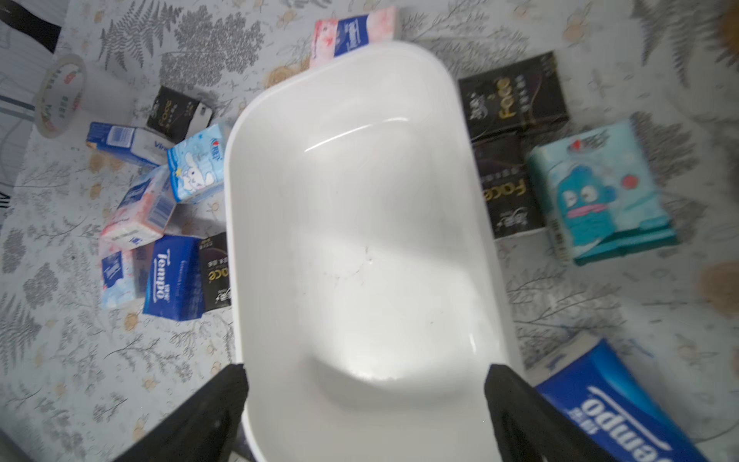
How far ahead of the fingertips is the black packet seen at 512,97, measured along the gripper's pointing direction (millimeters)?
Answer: 133 mm
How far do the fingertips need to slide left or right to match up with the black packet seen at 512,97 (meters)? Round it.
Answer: right: 0.10 m
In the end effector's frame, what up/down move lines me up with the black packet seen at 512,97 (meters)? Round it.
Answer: up: 0.09 m
